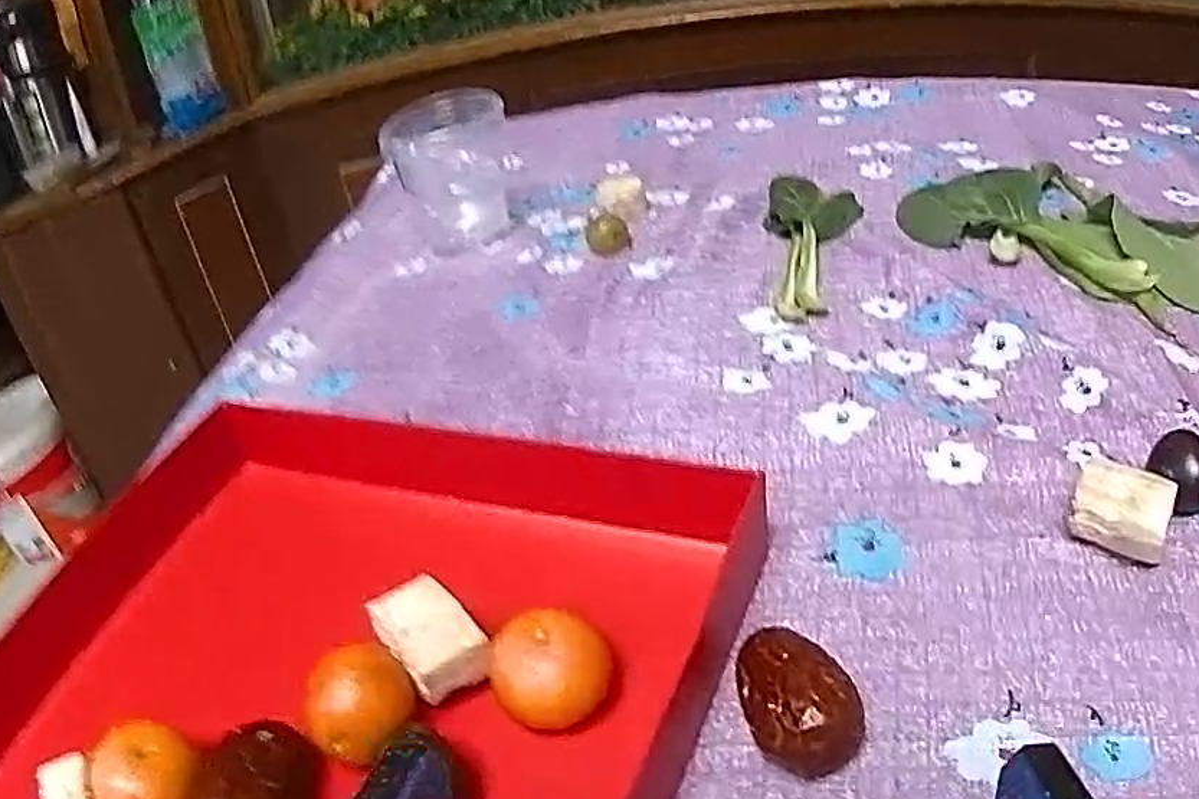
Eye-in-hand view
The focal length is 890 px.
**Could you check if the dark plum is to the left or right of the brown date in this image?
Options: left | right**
right

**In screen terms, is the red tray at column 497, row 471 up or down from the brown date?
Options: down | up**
up

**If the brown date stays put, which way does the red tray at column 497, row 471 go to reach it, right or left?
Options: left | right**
right

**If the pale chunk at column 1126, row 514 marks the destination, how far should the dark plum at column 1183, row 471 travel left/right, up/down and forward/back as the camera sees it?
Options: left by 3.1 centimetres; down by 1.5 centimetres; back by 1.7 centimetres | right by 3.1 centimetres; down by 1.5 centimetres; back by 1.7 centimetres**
left by 3.1 centimetres; down by 1.5 centimetres; back by 1.7 centimetres

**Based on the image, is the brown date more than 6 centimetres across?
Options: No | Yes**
No

